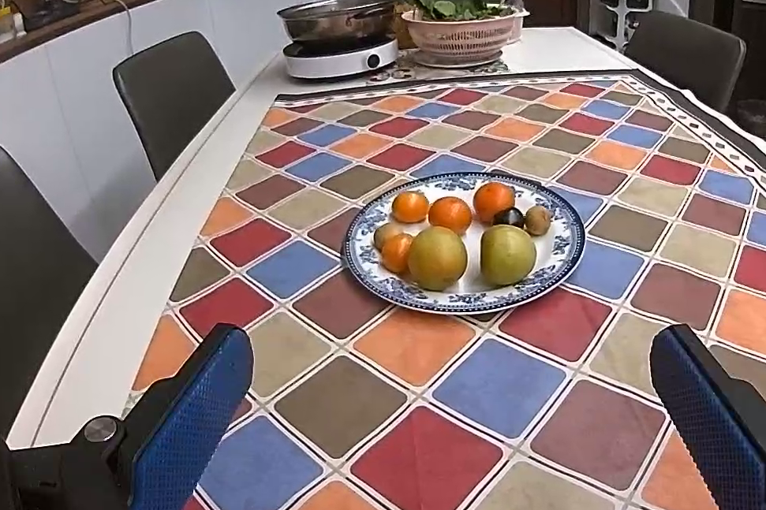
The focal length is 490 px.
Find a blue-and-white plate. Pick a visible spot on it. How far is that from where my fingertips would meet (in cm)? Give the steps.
Where the fingertips would meet: at (450, 317), depth ≈ 13.1 cm
Blue-and-white plate: at (559, 247), depth ≈ 42.2 cm
Forward = object depth - fingertip depth = 42.2 - 13.1 = 29.1 cm
Right of the fingertips ≈ 9.6 cm
Down from the fingertips ≈ 1.5 cm
Straight-line distance = sqrt(forward^2 + right^2 + down^2) = sqrt(29.1^2 + 9.6^2 + 1.5^2) = 30.7 cm
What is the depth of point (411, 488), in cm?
24.2
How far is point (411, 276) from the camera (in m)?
0.385
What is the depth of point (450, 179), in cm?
53.6
